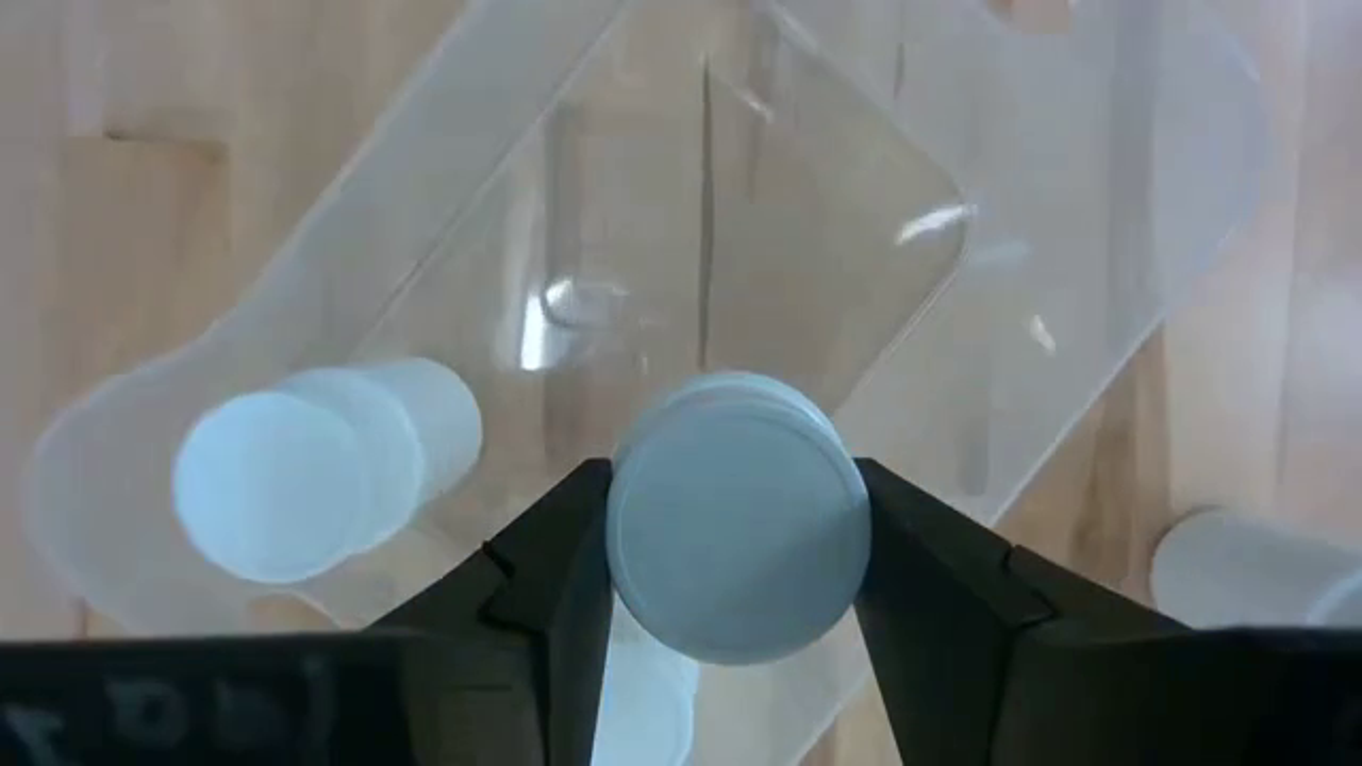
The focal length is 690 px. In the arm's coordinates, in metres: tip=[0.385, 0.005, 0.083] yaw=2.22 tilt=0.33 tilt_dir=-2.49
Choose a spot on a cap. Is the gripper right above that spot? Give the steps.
Cap: at (635, 573)
Where the gripper would land: (744, 502)
Offset right in the image ≈ -0.016 m
Offset up in the image ≈ -0.006 m
Image right, in the arm's axes = (cos(yaw), sin(yaw)) = (cos(2.22), sin(2.22)) = (-0.605, 0.797)
Image up, in the arm's axes = (-sin(yaw), cos(yaw)) = (-0.797, -0.605)
Move = offset right · image right + offset up · image up = -0.016 · (-0.605, 0.797) + (-0.006) · (-0.797, -0.605) = (0.014, -0.009) m
Goal = tip + move = (0.385, 0.005) + (0.014, -0.009) = (0.399, -0.004) m
Distance to move = √(0.014² + (-0.009)²) = 0.017 m
Lined up (within 0.02 m)? 0.017 < 0.02, so yes
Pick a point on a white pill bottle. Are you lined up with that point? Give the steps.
White pill bottle: at (741, 545)
Where the gripper would land: (744, 502)
Offset right in the image ≈ -0.002 m
Offset up in the image ≈ -0.001 m
Image right, in the arm's axes = (cos(yaw), sin(yaw)) = (cos(2.22), sin(2.22)) = (-0.605, 0.797)
Image up, in the arm's axes = (-sin(yaw), cos(yaw)) = (-0.797, -0.605)
Move = offset right · image right + offset up · image up = -0.002 · (-0.605, 0.797) + (-0.001) · (-0.797, -0.605) = (0.002, -0.001) m
Goal = tip + move = (0.385, 0.005) + (0.002, -0.001) = (0.387, 0.004) m
Distance to move = √(0.002² + (-0.001)²) = 0.002 m
Lined up (within 0.02 m)? 0.002 < 0.02, so yes
